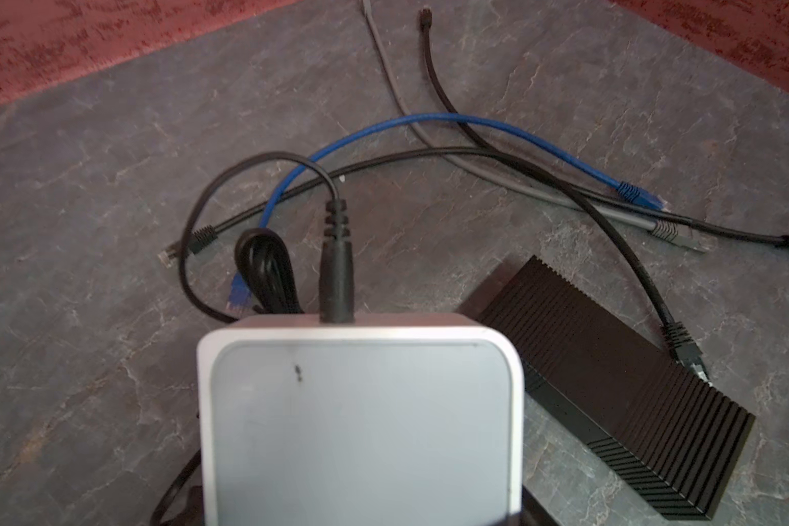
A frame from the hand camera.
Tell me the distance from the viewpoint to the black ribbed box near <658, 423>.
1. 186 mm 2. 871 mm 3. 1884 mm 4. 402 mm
1. 186 mm
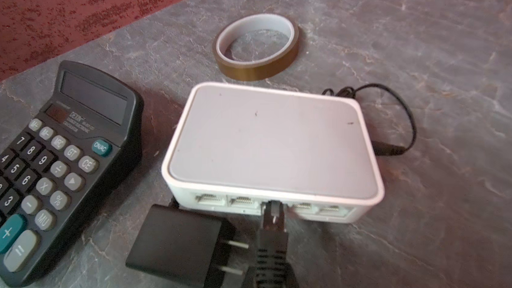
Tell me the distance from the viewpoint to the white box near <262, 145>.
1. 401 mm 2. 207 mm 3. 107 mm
3. 107 mm
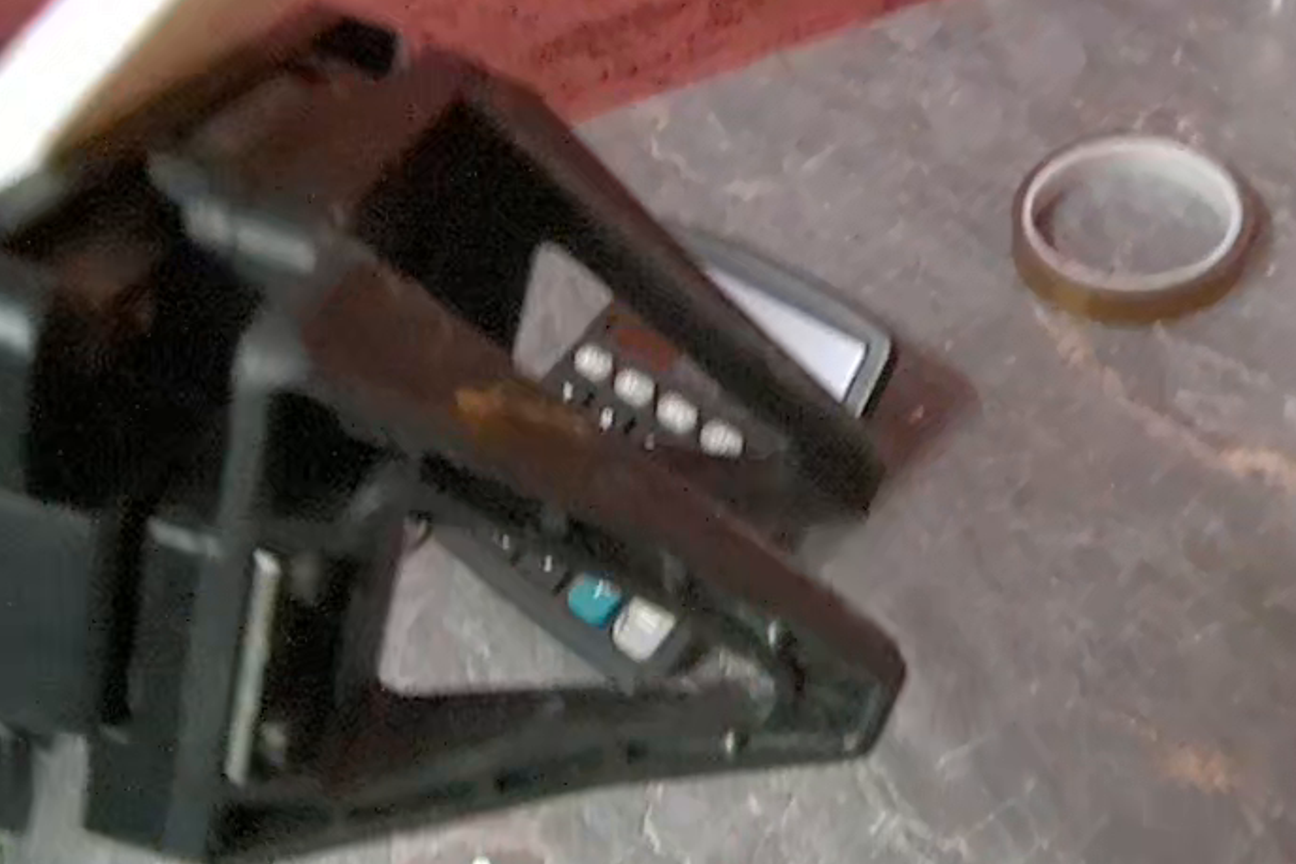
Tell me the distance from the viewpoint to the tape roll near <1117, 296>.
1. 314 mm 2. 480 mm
2. 480 mm
